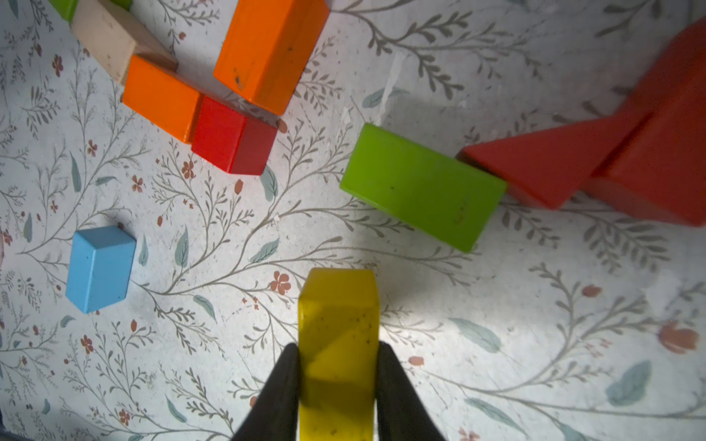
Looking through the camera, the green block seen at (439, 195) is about 9.9 cm away.
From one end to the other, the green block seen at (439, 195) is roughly 6.0 cm.
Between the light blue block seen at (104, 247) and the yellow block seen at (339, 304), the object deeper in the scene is the light blue block.
